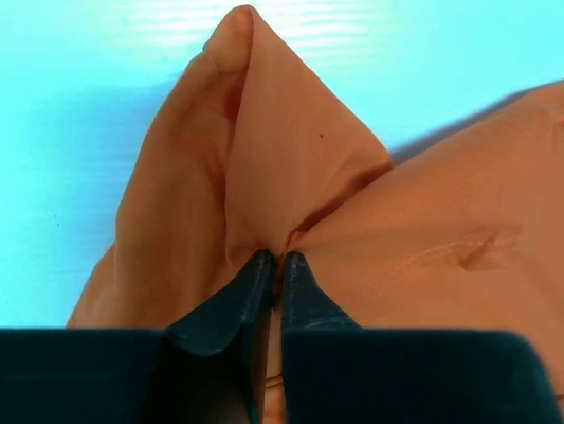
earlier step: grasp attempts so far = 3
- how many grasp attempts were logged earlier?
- 3 attempts
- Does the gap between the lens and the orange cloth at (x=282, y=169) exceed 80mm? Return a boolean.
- true
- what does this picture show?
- a dark two-fingered gripper is at a rumpled orange cloth lying on a pale blue surface.
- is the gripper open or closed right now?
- nearly closed
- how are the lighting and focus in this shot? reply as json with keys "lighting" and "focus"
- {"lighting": "bright", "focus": "a bit soft"}
